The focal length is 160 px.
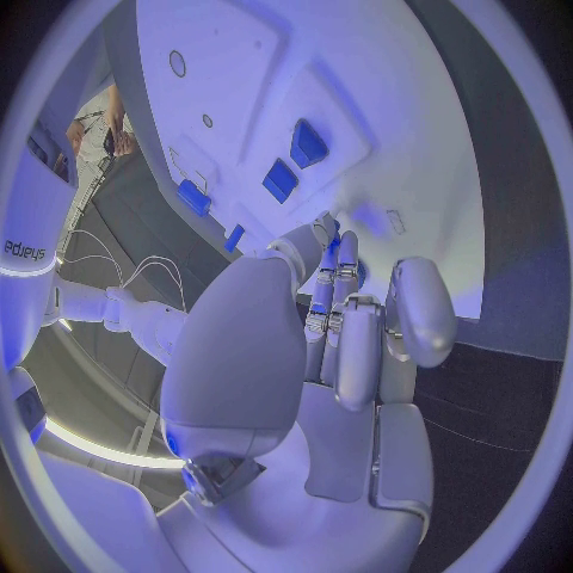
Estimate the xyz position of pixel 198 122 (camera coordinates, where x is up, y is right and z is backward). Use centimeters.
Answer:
(13.7, -9.3, -11.8)

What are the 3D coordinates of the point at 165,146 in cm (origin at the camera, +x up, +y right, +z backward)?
(20.3, -22.1, -19.6)

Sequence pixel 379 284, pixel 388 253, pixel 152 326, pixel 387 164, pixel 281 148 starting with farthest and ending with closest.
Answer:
pixel 152 326
pixel 379 284
pixel 388 253
pixel 281 148
pixel 387 164

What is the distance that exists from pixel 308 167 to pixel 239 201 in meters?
0.140

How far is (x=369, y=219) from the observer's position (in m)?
0.115

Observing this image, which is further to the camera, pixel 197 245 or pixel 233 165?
pixel 197 245

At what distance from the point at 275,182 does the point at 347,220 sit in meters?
0.066

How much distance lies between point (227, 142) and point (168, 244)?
1519mm

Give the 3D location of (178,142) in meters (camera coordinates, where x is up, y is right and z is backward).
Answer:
(0.153, -0.144, -0.149)

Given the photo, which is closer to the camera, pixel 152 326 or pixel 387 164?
pixel 387 164

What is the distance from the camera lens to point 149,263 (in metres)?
1.011

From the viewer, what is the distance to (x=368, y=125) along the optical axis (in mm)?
63

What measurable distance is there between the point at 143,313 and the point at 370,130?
512mm

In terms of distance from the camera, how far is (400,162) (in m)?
0.068

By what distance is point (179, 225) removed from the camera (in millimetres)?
1274

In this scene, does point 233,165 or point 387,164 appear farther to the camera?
point 233,165

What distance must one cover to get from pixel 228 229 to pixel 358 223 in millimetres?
279

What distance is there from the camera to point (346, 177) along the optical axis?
100mm

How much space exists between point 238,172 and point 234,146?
1.45 inches

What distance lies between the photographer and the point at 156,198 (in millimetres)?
1118

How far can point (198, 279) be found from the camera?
135.3 cm

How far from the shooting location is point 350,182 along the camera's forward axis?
0.102 m

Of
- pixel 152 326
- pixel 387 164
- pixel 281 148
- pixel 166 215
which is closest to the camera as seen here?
pixel 387 164
